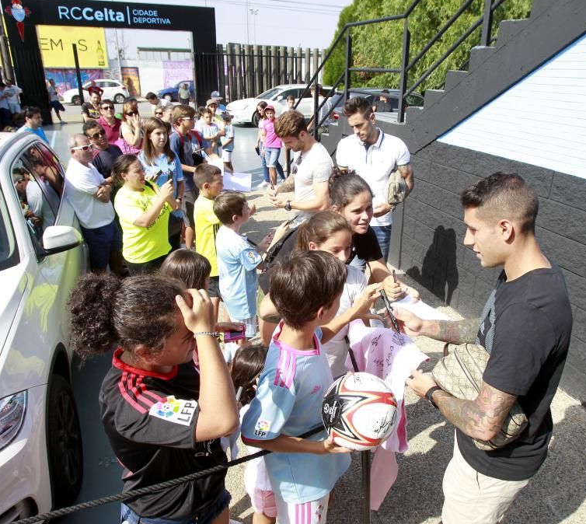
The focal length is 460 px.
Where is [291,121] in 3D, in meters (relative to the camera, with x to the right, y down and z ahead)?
(-0.02, -1.19, 3.93)

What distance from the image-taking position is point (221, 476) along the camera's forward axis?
1851mm

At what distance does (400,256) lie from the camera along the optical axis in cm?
596

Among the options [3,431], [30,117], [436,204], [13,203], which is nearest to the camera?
[3,431]

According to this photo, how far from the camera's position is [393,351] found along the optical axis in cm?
217

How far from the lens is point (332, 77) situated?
23413 millimetres

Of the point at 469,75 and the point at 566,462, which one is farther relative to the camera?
the point at 469,75

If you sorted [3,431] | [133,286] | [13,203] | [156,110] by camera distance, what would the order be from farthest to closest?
[156,110] → [13,203] → [3,431] → [133,286]

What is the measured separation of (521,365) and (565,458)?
2.05 m

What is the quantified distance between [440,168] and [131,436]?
4.34m

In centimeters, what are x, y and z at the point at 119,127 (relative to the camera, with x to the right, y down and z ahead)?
(-314, -244, 836)

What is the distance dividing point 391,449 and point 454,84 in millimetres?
3778

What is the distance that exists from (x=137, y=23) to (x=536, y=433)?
67.8 feet

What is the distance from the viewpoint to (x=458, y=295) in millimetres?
4861

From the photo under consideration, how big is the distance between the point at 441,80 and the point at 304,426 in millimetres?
12520

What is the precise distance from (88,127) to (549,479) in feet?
19.3

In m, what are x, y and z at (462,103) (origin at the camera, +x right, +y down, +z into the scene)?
(1.66, -1.55, 4.53)

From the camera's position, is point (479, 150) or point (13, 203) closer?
point (13, 203)

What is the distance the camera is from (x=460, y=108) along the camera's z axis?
4.56 m

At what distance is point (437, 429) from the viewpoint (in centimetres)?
327

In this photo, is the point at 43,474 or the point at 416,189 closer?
the point at 43,474

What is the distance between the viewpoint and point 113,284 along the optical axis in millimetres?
1541

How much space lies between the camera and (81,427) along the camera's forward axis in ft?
11.1
